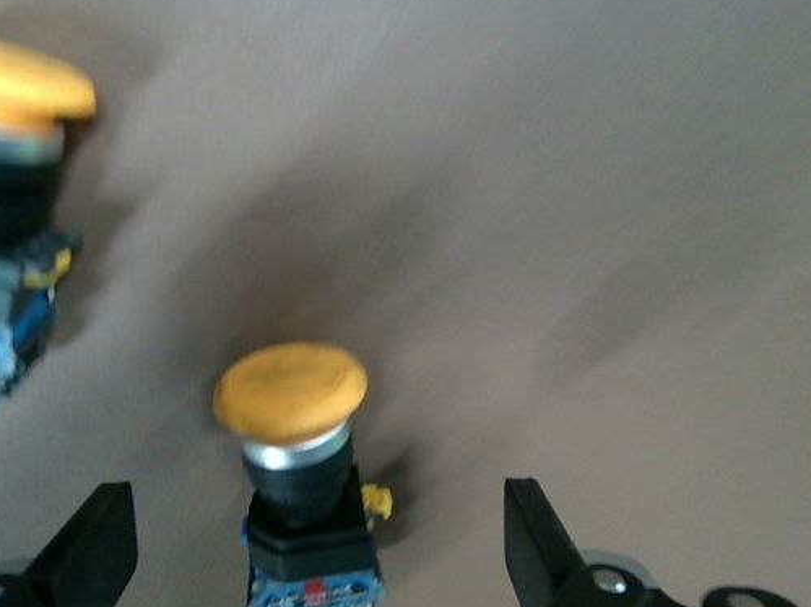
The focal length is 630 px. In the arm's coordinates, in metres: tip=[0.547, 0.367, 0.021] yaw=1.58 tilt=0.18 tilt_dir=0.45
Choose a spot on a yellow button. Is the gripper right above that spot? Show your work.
Yellow button: pixel (296, 481)
Where the gripper would land: (319, 492)
Error right in the image: about -0.005 m
Error up in the image: about 0.007 m
Image right, in the arm's axes = (cos(yaw), sin(yaw)) = (cos(1.58), sin(1.58)) = (-0.009, 1.000)
Image up, in the arm's axes = (-sin(yaw), cos(yaw)) = (-1.000, -0.009)
Move = error right * image right + error up * image up = -0.005 * (-0.009, 1.000) + 0.007 * (-1.000, -0.009) = (-0.007, -0.005) m
Target = tip + move = (0.547, 0.367) + (-0.007, -0.005) = (0.540, 0.362) m
Distance to move = sqrt((-0.007)^2 + (-0.005)^2) = 0.009 m
Lined up (within 0.02 m)? 0.009 < 0.02, so yes
